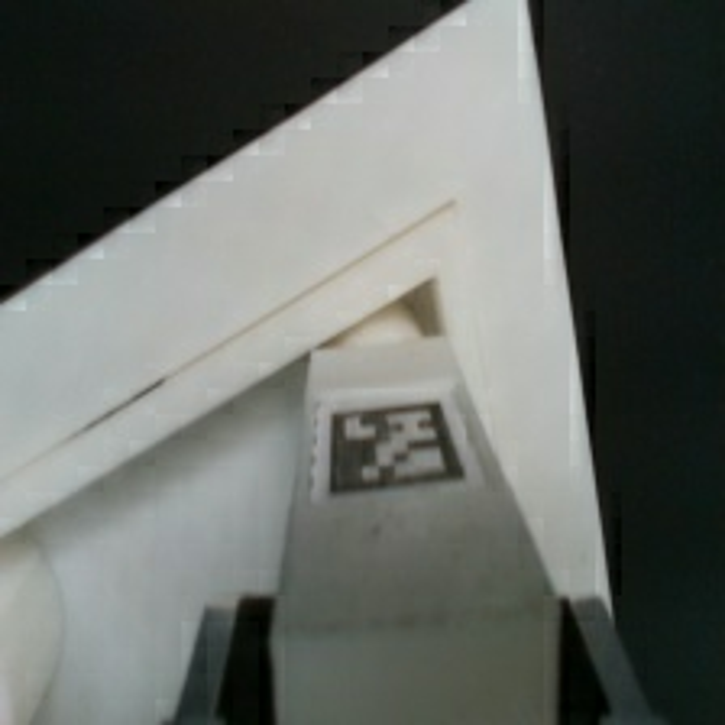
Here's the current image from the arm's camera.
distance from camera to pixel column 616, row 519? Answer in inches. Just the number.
6.1
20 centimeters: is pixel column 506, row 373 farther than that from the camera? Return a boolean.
False
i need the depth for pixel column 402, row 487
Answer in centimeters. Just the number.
7.3
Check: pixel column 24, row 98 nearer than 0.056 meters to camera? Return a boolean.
False
